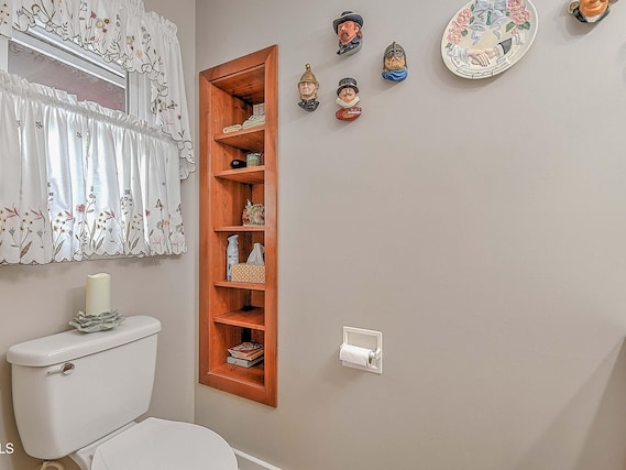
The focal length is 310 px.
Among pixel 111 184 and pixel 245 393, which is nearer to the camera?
pixel 111 184

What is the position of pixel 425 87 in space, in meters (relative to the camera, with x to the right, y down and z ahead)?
(0.41, -0.54, 1.14)

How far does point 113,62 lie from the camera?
4.17ft

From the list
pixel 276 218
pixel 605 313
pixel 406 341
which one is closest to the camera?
pixel 605 313

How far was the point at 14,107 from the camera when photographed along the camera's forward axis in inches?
39.4

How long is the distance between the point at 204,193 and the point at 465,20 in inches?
53.7

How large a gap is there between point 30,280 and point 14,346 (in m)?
0.22

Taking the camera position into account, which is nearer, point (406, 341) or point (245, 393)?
point (406, 341)

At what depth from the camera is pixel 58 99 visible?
110 centimetres

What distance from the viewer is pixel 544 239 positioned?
0.99 m

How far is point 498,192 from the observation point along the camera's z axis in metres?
1.04

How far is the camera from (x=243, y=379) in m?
1.57

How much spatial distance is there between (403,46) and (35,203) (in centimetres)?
142

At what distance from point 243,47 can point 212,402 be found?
184 centimetres

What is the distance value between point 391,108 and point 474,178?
1.36 feet

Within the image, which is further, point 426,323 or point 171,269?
point 171,269

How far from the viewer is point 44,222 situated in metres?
1.05

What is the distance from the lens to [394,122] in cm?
120

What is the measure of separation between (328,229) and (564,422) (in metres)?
1.00

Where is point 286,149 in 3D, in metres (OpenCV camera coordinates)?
(-0.12, -0.40, 1.43)

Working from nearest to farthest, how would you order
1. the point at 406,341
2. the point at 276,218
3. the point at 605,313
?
the point at 605,313
the point at 406,341
the point at 276,218

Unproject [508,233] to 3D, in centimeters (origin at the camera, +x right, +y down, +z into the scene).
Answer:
(64, 0, 103)

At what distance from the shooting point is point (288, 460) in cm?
141
